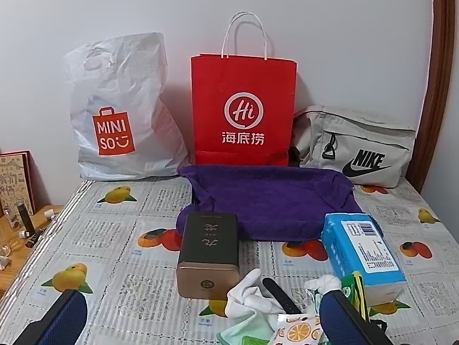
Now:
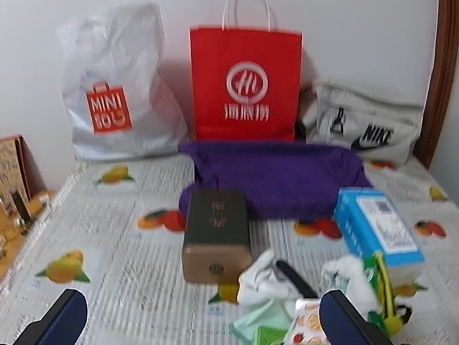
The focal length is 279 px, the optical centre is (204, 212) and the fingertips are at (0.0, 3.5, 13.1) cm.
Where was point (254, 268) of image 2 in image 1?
[241, 285]
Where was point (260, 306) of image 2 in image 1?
[245, 319]
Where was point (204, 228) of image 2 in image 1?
[197, 247]
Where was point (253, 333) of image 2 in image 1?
[238, 342]
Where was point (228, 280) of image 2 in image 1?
[218, 295]
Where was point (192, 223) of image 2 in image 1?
[187, 242]
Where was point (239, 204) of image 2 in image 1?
[231, 226]
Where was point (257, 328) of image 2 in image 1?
[242, 338]
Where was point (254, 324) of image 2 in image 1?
[239, 335]
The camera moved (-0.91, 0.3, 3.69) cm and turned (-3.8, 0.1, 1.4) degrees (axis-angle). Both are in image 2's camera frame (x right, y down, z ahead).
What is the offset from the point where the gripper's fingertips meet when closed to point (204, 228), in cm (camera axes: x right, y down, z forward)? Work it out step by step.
Same point in image 1: (197, 247)
Lens distortion: small
Without the rotation = (197, 247) rotated by (3.8, -0.1, -1.4) degrees = (197, 229)
Shift in x = 197 − 204 = -7 px, too small to triangulate
Depth by eye ≈ 33.8 cm
Right of the camera = (x − centre x) × depth ÷ focal length = (204 − 204) × 33.8 ÷ 279 = 0.0 cm
Down from the camera = (y − centre y) × depth ÷ focal length = (228 − 212) × 33.8 ÷ 279 = 1.9 cm
From the fingertips = (right, down, depth) − fingertips = (0.0, 1.9, 33.8) − (0.0, 3.5, 13.1) = (0.0, -1.6, 20.7) cm
Would the fingertips close on that exact spot? no
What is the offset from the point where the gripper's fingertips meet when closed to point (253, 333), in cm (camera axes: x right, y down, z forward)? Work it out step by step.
Same point in image 1: (238, 342)
Lens distortion: noticeable, but triangulation still works here
Without the rotation = (238, 342) rotated by (3.8, -0.1, -1.4) degrees = (239, 319)
Shift in x = 239 − 253 = -14 px
Pixels from centre = 239 − 204 = 35 px
Depth = (focal length × move right − pixels from centre × move ahead) ÷ shift = (279 × (-0.91) − 35 × 3.69) ÷ (-14) = (-253.89 − 129.15) ÷ (-14) = -383.04 ÷ (-14) = 27.4 cm
Right of the camera ≈ 5.2 cm
Down from the camera ≈ 12.8 cm
From the fingertips = (right, down, depth) − fingertips = (5.2, 12.8, 27.4) − (0.0, 3.5, 13.1) = (5.2, 9.3, 14.3) cm
Would the fingertips close on that exact spot? no
